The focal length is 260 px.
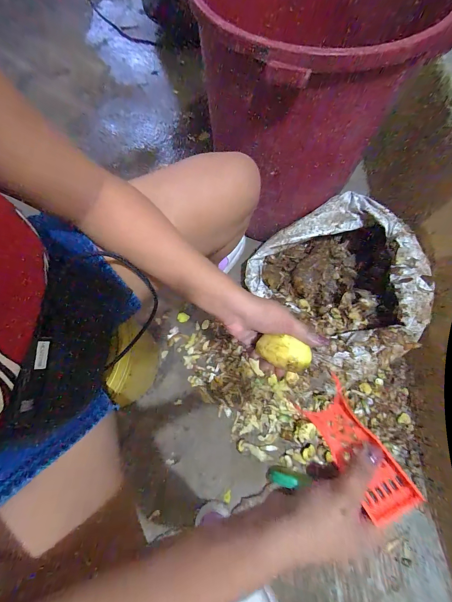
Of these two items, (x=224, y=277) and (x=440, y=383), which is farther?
(x=440, y=383)

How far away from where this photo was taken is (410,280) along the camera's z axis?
1.834 feet

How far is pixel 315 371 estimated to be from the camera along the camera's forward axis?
65.0 centimetres

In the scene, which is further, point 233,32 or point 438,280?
point 438,280

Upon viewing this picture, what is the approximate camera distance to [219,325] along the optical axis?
2.460ft

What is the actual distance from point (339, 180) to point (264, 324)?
529 millimetres

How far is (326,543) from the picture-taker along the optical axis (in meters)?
0.19

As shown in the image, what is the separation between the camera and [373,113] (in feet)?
1.57

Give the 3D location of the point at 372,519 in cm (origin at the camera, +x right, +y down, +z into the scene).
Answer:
(11.9, 17.8, 20.8)

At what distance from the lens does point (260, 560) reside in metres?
0.20

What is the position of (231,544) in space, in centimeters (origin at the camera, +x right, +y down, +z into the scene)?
(0.5, 19.6, 20.6)

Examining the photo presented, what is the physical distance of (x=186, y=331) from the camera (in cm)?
75.2

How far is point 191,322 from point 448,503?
744 millimetres

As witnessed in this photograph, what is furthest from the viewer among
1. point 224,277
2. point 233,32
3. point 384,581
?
point 384,581

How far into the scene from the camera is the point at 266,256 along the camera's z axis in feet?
2.44

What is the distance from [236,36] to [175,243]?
1.032 ft

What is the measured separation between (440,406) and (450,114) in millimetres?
663

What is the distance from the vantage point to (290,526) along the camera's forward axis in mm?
204

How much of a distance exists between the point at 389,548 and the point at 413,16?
3.364 ft

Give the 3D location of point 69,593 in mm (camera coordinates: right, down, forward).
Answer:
(-126, 236, 206)

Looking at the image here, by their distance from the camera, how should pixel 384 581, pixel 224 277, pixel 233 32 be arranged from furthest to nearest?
pixel 384 581
pixel 233 32
pixel 224 277

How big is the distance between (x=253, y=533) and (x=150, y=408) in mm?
539
